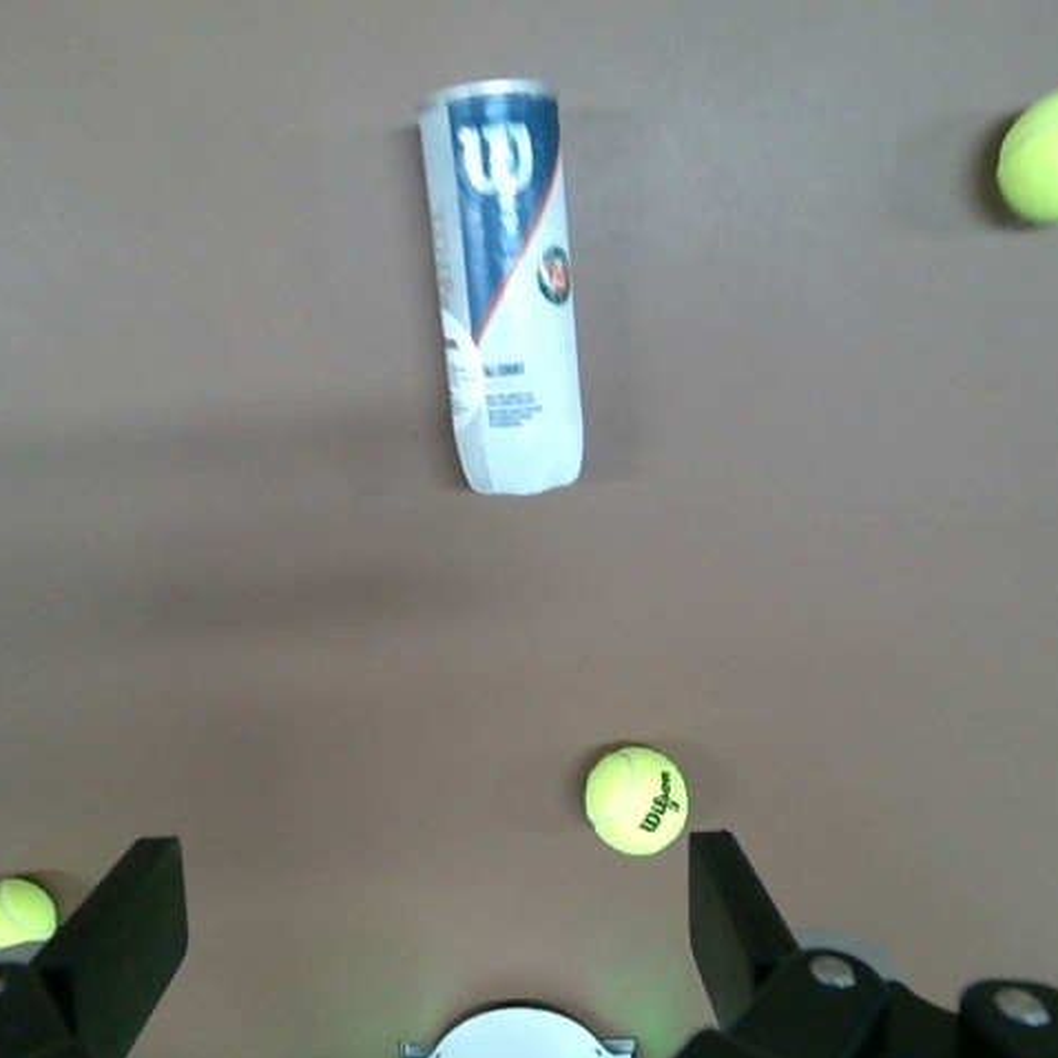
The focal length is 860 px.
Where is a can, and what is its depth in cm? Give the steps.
Position in the image: (492, 144)
Edges: (487, 83), (519, 493)
Apparent span = √((519 − 487)² + (493 − 83)²) = 411 px
True span ≈ 20.9 cm
Distance = focal length × true span / apparent span = 860 × 20.9 / 411 = 43.7 cm
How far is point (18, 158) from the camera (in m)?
0.495
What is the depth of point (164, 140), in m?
0.493
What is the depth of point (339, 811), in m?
0.616
